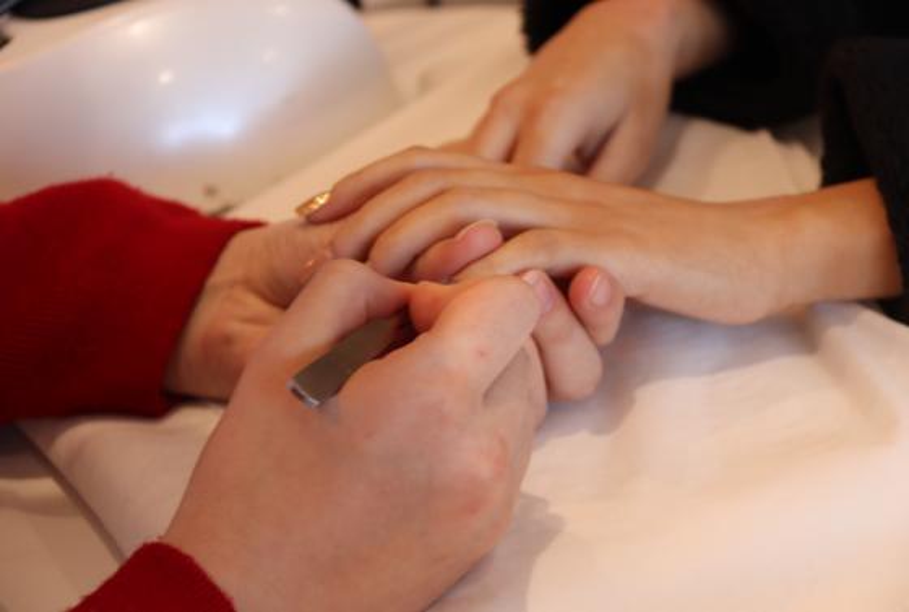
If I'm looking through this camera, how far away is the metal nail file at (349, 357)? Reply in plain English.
Its depth is about 40.2 cm.
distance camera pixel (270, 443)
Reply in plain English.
It's roughly 40.5 cm from the lens.
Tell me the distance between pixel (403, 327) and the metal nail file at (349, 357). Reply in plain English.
I'd say 3.8 cm.
